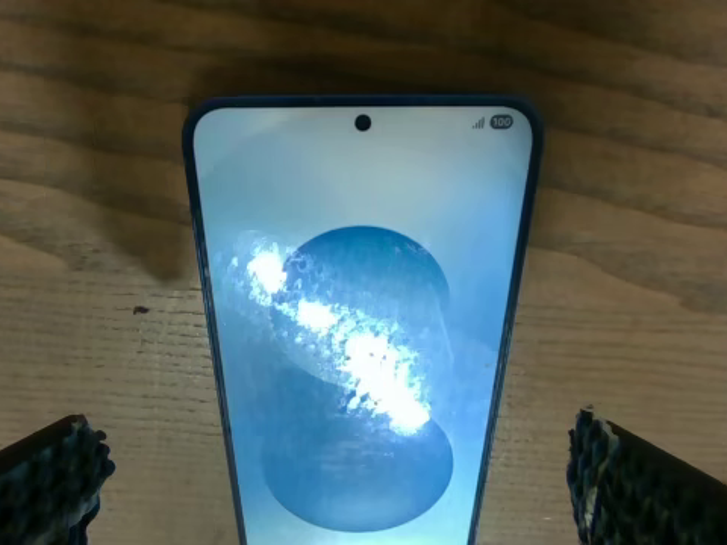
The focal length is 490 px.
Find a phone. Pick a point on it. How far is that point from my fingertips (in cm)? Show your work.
Where the fingertips would meet: at (333, 447), depth ≈ 9.5 cm
Phone: at (362, 191), depth ≈ 10.7 cm
Forward = object depth − fingertip depth = 10.7 − 9.5 = 1.2 cm
Right of the fingertips ≈ 0.6 cm
Down from the fingertips ≈ -5.2 cm
Total distance = √(forward² + right² + down²) = √(1.2² + 0.6² + (-5.2)²) = 5.4 cm
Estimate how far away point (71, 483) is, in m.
0.089
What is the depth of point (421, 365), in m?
0.127
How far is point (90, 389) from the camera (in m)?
0.138
